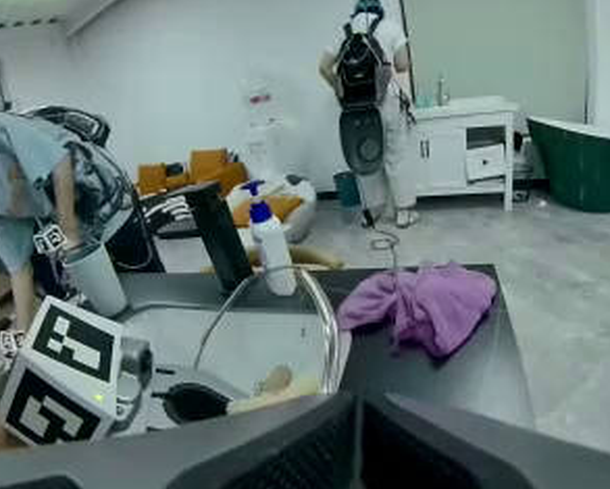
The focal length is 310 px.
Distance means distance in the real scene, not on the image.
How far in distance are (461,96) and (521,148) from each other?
0.691 meters

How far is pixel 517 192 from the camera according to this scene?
2.171m

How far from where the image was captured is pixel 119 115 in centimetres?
372.8

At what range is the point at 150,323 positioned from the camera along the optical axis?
516 mm

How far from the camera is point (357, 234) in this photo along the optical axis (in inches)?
92.04

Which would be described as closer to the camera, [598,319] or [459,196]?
[598,319]

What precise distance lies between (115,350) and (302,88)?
9.651 ft

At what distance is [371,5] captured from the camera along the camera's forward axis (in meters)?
1.691

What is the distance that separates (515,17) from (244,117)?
2649mm

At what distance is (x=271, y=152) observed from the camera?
283.9cm

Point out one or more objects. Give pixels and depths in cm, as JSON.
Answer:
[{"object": "crumpled purple cloth", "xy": [421, 302], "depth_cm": 31.9}]

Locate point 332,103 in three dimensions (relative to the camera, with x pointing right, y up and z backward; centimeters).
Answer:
(21.4, 127.9, -270.0)

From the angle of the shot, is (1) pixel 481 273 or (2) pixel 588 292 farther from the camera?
(2) pixel 588 292

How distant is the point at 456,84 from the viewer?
2293 millimetres

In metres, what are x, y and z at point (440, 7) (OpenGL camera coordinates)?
(1.028, 1.973, -2.050)

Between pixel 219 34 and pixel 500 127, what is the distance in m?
2.715

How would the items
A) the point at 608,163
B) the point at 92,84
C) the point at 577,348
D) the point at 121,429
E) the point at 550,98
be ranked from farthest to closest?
the point at 92,84 > the point at 550,98 > the point at 608,163 > the point at 577,348 > the point at 121,429

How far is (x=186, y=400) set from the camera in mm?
241
